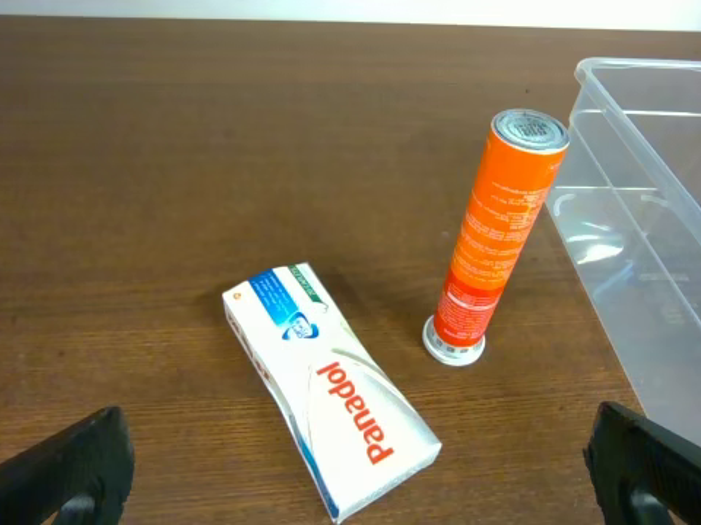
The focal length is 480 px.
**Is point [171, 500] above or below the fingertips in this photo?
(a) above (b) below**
b

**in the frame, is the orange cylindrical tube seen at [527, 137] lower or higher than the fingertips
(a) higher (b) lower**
a

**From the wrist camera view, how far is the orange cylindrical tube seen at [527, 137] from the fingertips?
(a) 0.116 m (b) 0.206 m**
a

